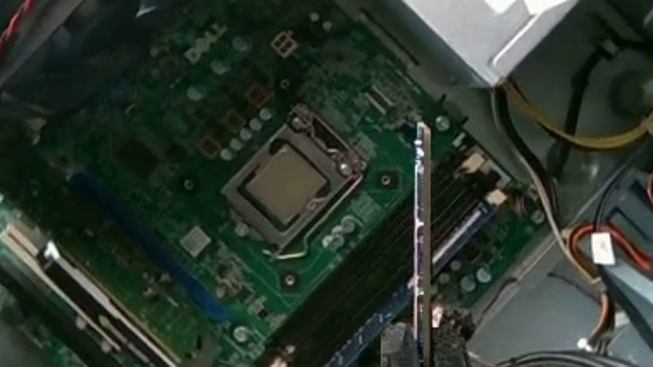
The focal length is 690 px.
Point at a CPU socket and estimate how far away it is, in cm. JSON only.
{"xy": [304, 169], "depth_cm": 36.4}
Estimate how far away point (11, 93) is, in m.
0.257
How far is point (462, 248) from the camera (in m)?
0.365
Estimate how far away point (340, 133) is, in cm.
37.0
